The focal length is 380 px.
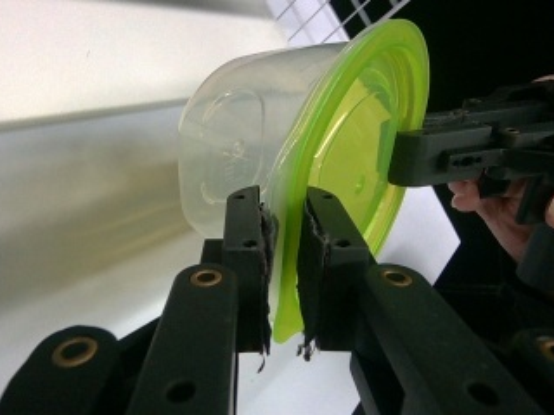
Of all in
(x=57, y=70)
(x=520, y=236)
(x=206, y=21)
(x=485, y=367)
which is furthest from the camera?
(x=206, y=21)

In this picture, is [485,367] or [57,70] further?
[57,70]

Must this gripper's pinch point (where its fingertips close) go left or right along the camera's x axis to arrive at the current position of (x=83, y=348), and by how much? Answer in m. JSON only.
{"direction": "left", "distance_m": 0.029}

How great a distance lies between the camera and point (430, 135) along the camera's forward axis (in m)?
0.170

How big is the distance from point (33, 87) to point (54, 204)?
2.48 inches

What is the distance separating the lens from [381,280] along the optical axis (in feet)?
0.233

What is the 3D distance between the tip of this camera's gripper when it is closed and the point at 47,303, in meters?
0.124

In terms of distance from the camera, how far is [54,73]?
0.643ft

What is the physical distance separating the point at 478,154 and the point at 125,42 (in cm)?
21.7

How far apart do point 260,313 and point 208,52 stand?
0.265 meters

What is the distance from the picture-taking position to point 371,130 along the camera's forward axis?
16.8cm

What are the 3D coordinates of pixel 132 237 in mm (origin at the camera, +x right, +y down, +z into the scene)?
(-82, 17, 207)

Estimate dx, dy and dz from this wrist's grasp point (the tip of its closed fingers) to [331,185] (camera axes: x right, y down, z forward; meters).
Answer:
(0.025, -0.017, 0.058)

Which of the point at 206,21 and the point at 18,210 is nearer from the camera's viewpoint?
the point at 18,210

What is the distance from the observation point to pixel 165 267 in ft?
0.703

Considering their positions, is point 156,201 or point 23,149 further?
point 156,201

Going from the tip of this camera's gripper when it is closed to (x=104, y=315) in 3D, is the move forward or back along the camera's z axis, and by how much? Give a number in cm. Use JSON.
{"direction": "forward", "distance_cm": 6.7}

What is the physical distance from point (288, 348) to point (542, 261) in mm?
163

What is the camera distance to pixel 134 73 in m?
0.235

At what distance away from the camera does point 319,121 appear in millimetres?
98

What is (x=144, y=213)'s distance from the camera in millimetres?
218

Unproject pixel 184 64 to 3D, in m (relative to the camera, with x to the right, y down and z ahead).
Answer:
(-0.068, -0.105, 0.270)

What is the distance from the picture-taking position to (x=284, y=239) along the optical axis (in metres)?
0.104

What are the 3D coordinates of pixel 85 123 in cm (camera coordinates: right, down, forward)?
(-11.3, -5.0, 21.2)

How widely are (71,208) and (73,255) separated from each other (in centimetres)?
2.5

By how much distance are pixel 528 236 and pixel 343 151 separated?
15.7 centimetres

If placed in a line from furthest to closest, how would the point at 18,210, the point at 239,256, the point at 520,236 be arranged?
the point at 520,236, the point at 18,210, the point at 239,256
